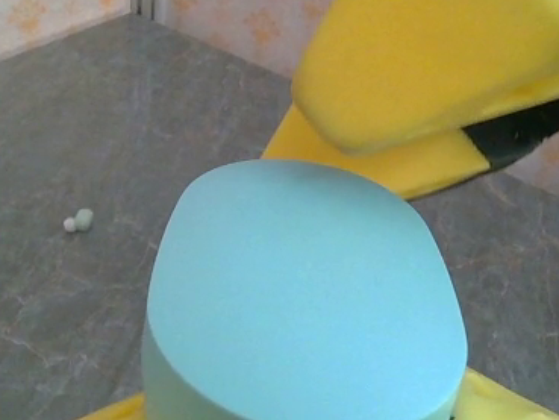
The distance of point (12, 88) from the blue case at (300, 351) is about 27 inches.
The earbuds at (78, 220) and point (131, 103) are 9 inches apart.
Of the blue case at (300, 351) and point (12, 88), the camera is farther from point (12, 88).
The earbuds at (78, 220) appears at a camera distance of 20 inches.
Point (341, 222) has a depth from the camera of 3 inches.
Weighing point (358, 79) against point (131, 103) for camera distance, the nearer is point (358, 79).
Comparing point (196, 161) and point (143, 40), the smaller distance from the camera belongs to point (196, 161).
